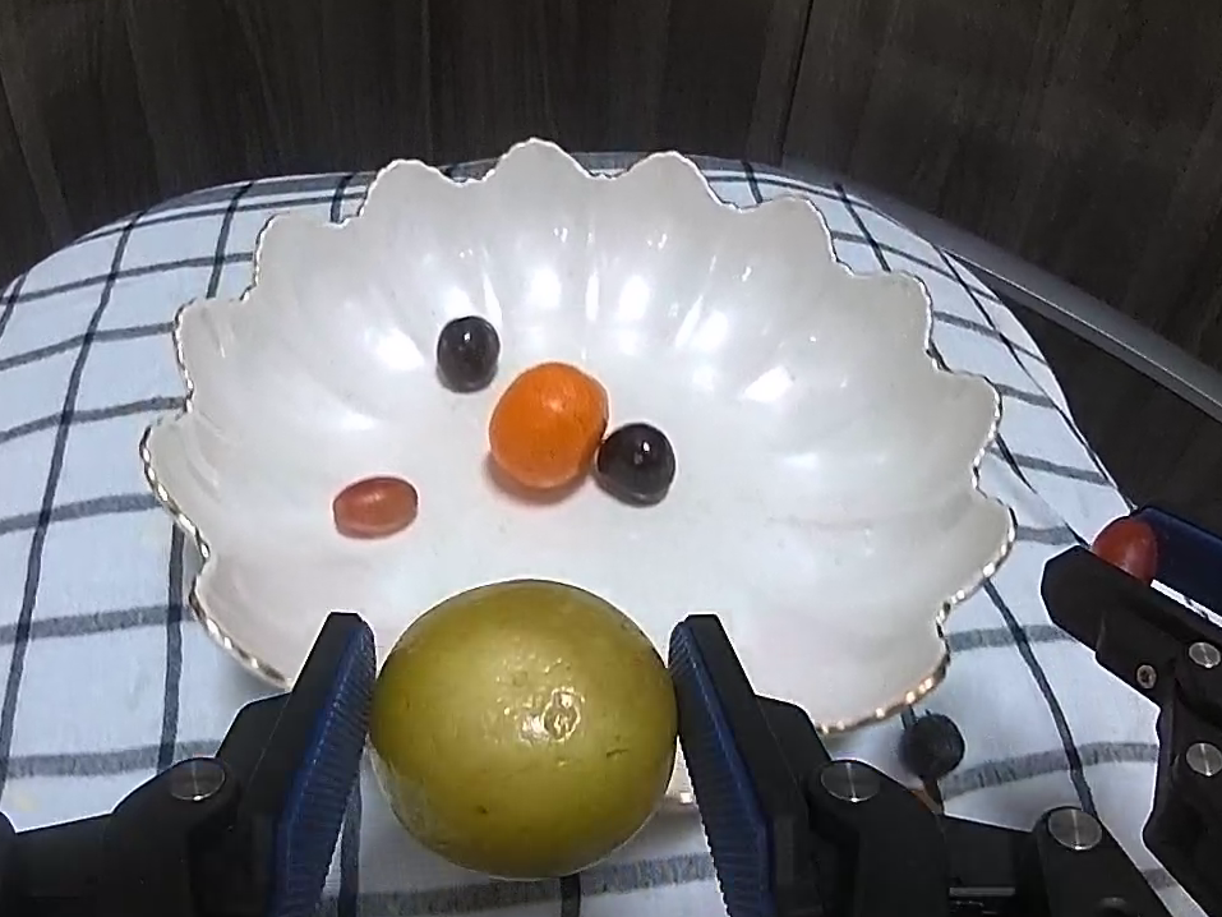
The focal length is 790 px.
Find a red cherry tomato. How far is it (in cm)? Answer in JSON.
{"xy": [374, 507], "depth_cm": 26.4}
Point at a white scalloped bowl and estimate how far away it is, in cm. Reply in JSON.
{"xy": [783, 383], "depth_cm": 32.1}
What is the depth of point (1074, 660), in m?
0.235
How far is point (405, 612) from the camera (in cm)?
24.9
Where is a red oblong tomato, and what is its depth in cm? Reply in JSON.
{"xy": [1126, 545], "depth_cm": 13.9}
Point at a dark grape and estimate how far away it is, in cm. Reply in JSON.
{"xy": [931, 741], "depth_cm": 21.3}
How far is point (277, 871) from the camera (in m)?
0.065
